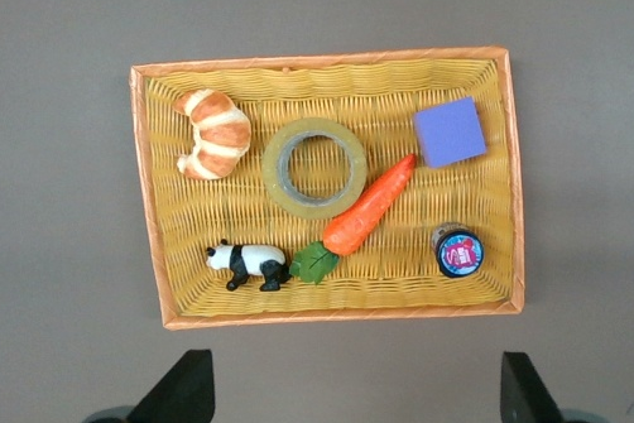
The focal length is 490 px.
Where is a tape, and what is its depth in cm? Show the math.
Location: (316, 205)
Edges: (277, 131), (350, 204)
Size in the image = √((350 - 277)² + (204 - 131)²) = 103 px
Physical size ≈ 11.0 cm
Depth = focal length · physical size / size in the image = 490 · 11.0 / 103 = 52.3 cm
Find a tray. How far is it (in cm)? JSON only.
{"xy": [397, 100], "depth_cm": 56.5}
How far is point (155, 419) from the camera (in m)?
0.115
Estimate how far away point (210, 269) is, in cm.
57.7
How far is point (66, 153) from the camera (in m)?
0.572
